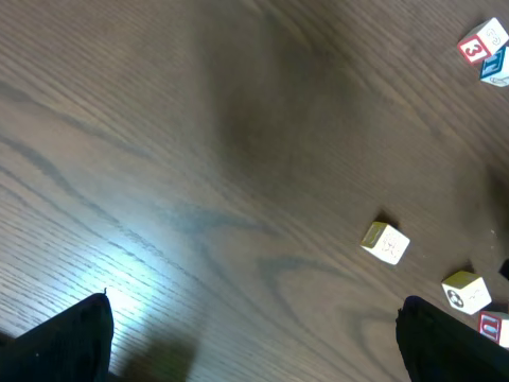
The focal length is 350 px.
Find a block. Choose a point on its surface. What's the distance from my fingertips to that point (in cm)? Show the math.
Where the fingertips would meet: pixel (252, 314), depth ~ 9.5 cm
Block: pixel (463, 287), depth ~ 35.9 cm
Forward = object depth - fingertip depth = 35.9 - 9.5 = 26.4 cm
Right of the fingertips ~ 22.0 cm
Down from the fingertips ~ 6.6 cm
Distance = sqrt(forward**2 + right**2 + down**2) = sqrt(26.4**2 + 22.0**2 + 6.6**2) = 35.0 cm
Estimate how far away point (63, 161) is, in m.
0.312
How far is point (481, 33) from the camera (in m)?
0.360
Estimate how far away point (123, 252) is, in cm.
32.2
